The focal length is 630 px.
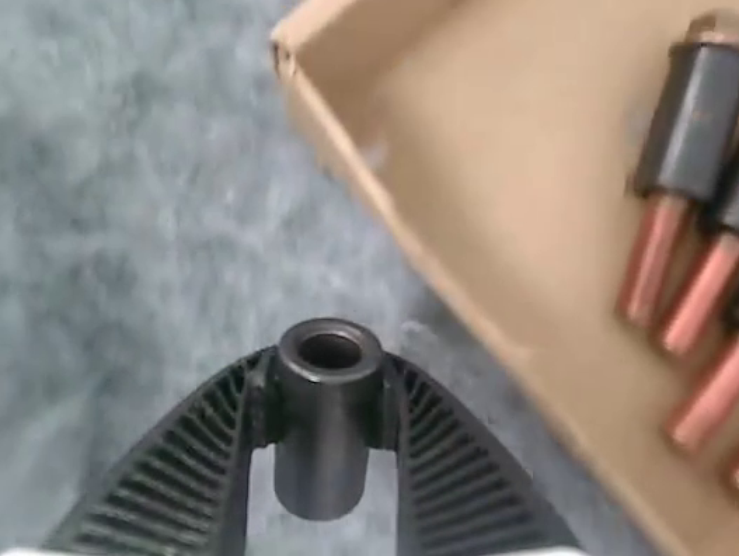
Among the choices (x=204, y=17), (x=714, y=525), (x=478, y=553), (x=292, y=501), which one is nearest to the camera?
(x=478, y=553)

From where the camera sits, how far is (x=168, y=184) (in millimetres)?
161

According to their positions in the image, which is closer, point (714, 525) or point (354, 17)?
point (354, 17)

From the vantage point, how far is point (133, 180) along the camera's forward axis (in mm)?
161

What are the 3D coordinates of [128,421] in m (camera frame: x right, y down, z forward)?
(-0.057, 0.034, 0.151)

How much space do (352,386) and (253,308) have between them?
0.055 m

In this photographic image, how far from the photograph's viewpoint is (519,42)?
16.7cm

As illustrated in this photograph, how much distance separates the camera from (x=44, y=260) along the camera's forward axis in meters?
0.157

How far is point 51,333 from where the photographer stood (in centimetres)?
15.3

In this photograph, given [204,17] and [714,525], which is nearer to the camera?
[714,525]

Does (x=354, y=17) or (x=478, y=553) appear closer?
(x=478, y=553)

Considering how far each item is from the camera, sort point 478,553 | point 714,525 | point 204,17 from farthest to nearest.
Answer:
1. point 204,17
2. point 714,525
3. point 478,553

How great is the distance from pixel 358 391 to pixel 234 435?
22mm

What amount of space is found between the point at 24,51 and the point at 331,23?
0.095 meters

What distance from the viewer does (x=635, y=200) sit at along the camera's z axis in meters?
0.161

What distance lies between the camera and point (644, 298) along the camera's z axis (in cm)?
14.9

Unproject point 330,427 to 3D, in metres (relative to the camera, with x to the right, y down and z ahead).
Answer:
(-0.007, 0.026, 0.112)

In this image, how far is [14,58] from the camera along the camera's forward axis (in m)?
0.166

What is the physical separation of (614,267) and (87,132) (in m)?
0.139

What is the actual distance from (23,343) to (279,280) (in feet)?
0.206

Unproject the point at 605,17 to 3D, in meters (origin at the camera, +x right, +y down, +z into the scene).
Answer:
(0.063, -0.070, 0.169)

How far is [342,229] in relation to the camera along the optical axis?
16.0cm

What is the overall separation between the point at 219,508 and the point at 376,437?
0.128 feet
